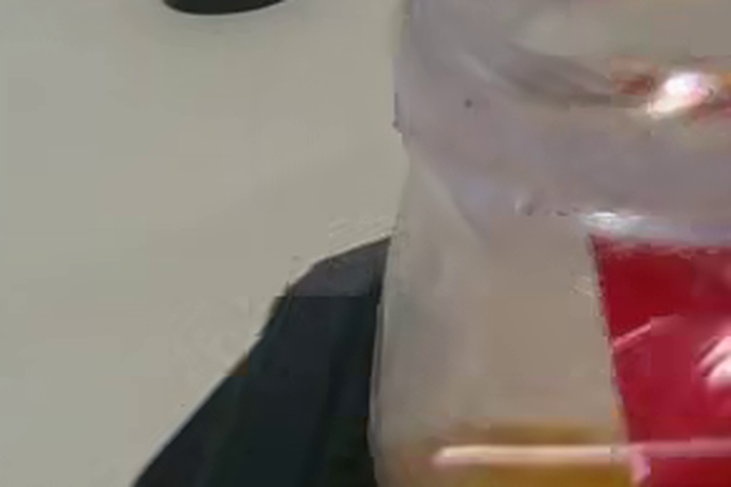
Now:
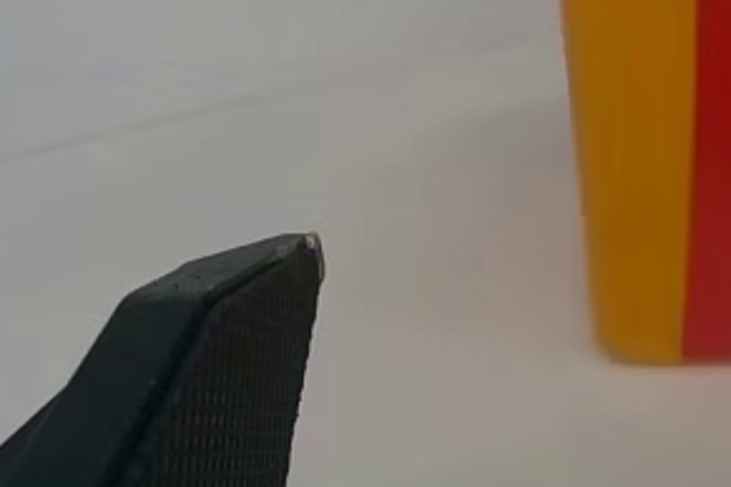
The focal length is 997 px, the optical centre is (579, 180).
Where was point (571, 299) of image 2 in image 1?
out of view
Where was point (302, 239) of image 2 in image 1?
out of view
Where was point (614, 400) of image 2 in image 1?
out of view
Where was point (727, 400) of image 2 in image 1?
out of view
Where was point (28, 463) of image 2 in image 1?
on the gripper
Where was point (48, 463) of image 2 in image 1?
on the gripper
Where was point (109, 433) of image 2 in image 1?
on the gripper
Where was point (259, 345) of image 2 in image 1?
on the gripper
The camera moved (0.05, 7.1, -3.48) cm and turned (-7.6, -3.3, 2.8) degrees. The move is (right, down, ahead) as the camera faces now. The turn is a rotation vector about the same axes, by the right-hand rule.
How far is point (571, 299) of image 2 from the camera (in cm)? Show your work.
Same point in image 1: out of view, so can't triangulate
Depth by eye ≈ 18.8 cm
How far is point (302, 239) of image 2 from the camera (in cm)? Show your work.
Same point in image 1: out of view, so can't triangulate
Depth by eye ≈ 9.8 cm
